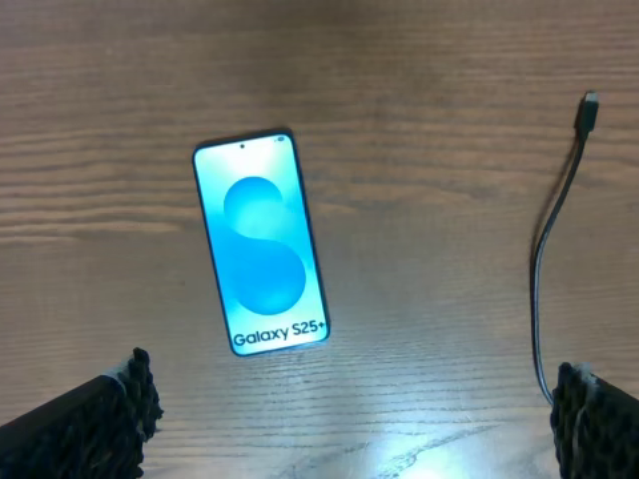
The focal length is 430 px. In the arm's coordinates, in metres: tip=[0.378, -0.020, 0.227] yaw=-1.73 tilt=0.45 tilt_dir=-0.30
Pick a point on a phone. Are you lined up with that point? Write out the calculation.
Phone: at (244, 165)
Spot straight below the gripper: (335, 279)
Gap right in the picture ≈ -0.067 m
Gap up in the picture ≈ 0.083 m
Picture right, in the arm's axes = (cos(yaw), sin(yaw)) = (cos(-1.73), sin(-1.73)) = (-0.159, -0.987)
Picture up, in the arm's axes = (-sin(yaw), cos(yaw)) = (0.987, -0.159)
Move = gap right × picture right + gap up × picture up = -0.067 × (-0.159, -0.987) + 0.083 × (0.987, -0.159) = (0.093, 0.053) m
New position = tip + move = (0.378, -0.020) + (0.093, 0.053) = (0.471, 0.033) m
Length of the move = √(0.093² + 0.053²) = 0.107 m
Lined up (within 0.02 m)? 0.107 ≥ 0.02, so no
